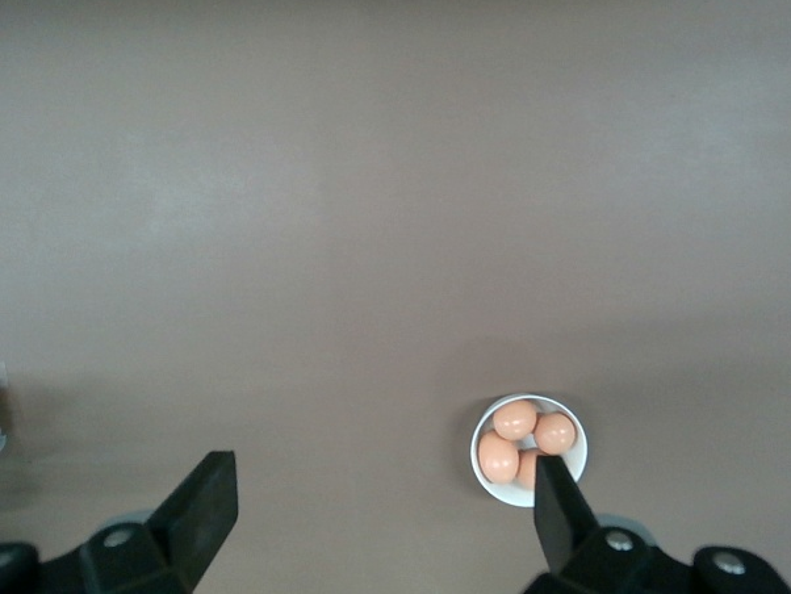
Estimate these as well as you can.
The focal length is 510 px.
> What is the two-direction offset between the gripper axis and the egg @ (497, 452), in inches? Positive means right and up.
3.5, -6.1
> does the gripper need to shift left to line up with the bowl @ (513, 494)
nope
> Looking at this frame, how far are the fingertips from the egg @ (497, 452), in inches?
15.0
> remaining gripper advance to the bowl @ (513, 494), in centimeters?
33.6
